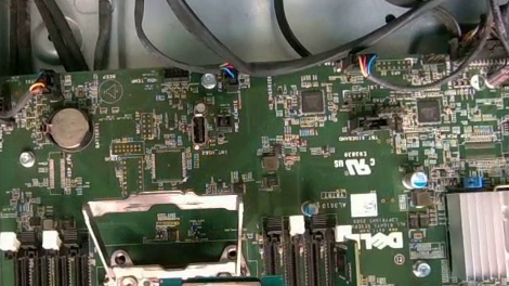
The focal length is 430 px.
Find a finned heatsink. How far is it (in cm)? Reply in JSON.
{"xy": [496, 235], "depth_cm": 20.0}
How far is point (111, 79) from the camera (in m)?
0.220
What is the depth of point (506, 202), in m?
0.202
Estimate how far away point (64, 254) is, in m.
0.210
